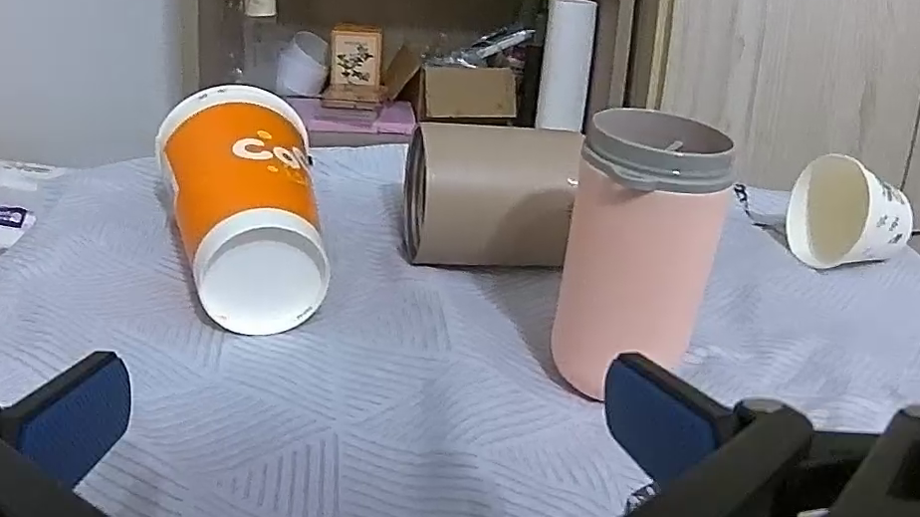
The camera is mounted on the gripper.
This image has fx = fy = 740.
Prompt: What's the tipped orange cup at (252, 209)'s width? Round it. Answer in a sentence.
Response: The true width of the tipped orange cup at (252, 209) is 7 centimeters.

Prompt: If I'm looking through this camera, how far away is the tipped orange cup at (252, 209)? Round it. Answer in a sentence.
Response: Relative to the camera, the tipped orange cup at (252, 209) sits at a depth of 32 centimeters.

